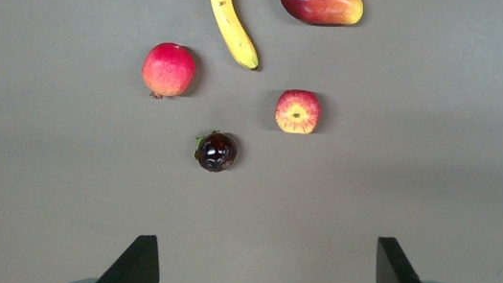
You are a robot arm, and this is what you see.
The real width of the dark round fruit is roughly 6 centimeters.
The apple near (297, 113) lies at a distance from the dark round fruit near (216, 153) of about 14 centimeters.
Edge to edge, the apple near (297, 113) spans 6 centimeters.
